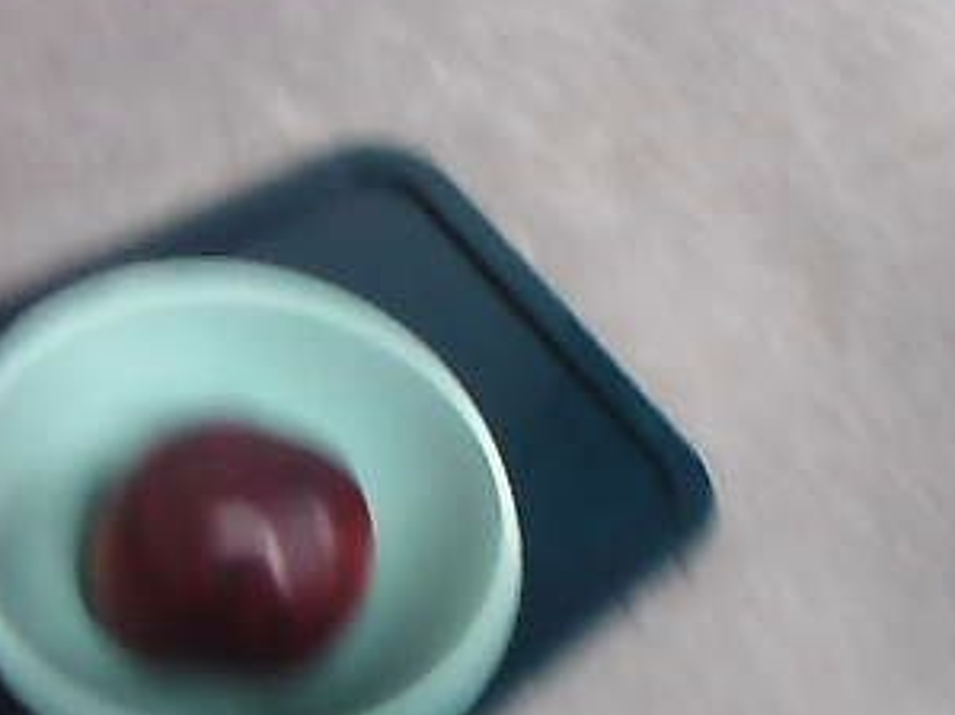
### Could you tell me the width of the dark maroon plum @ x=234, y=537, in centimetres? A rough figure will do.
Looks like 6 centimetres.

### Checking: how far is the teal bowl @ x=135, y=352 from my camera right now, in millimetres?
Estimated at 342 millimetres.

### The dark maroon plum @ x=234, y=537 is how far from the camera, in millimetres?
Maybe 320 millimetres.

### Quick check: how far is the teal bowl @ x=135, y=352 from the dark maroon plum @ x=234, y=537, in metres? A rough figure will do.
That's roughly 0.06 metres.

